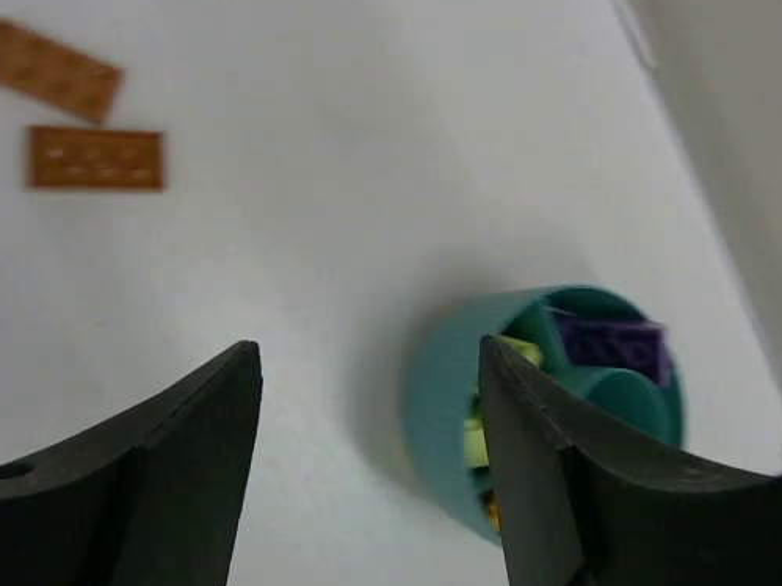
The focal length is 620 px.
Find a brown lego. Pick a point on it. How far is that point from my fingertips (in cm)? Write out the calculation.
Where the fingertips would meet: pixel (370, 352), depth ≈ 14.9 cm
Brown lego: pixel (21, 60), depth ≈ 30.4 cm
Forward = object depth - fingertip depth = 30.4 - 14.9 = 15.5 cm
Right of the fingertips ≈ -17.9 cm
Down from the fingertips ≈ -12.4 cm
Straight-line distance = √(forward² + right² + down²) = √(15.5² + (-17.9)² + (-12.4)²) = 26.7 cm
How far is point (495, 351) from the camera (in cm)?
13.0
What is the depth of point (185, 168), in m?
0.341
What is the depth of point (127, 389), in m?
0.320
